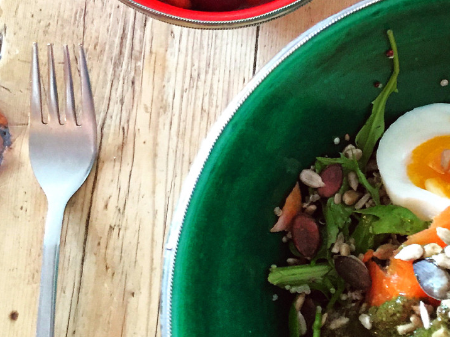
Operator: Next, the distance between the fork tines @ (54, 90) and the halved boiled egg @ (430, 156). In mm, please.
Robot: 148 millimetres
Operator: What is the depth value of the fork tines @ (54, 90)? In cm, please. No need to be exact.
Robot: 38 centimetres
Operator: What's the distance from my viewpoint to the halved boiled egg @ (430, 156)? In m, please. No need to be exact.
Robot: 0.37 metres
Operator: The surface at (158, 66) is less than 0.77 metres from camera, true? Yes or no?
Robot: Yes
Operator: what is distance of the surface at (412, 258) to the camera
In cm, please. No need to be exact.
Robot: 33 centimetres
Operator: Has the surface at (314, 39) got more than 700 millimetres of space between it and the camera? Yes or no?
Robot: No
